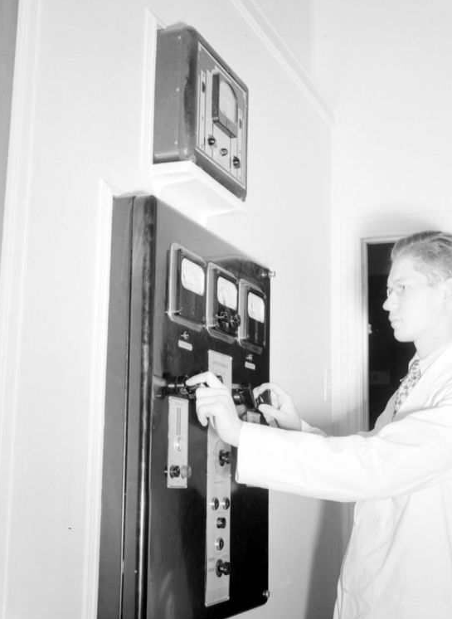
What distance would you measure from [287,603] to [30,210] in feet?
5.97

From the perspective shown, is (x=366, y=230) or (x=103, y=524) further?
(x=366, y=230)

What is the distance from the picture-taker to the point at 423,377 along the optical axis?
210cm

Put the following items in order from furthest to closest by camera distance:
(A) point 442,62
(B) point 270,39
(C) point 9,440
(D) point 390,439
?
1. (A) point 442,62
2. (B) point 270,39
3. (D) point 390,439
4. (C) point 9,440

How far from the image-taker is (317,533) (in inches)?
123

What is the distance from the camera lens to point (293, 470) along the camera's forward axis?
1.79 metres

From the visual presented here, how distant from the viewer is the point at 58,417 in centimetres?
162

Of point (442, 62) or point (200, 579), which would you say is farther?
point (442, 62)

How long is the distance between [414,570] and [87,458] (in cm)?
87

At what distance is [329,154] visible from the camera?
138 inches

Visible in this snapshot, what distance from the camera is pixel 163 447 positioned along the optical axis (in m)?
1.75

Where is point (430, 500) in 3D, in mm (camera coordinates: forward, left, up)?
(1991, -512, -480)

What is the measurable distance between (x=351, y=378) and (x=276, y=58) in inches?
53.0

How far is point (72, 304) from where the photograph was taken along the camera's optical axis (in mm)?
1684

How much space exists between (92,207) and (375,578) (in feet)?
3.79

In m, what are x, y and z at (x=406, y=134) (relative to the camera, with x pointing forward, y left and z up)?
(3.45, -0.78, 0.76)

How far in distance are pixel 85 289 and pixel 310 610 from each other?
6.01ft

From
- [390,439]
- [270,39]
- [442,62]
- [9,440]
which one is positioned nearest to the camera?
[9,440]

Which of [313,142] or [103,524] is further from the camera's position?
[313,142]

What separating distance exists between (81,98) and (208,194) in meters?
0.47

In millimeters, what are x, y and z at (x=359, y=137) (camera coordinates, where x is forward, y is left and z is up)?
(3519, -590, 761)

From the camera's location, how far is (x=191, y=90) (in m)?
1.97

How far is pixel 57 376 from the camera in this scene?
1621 mm
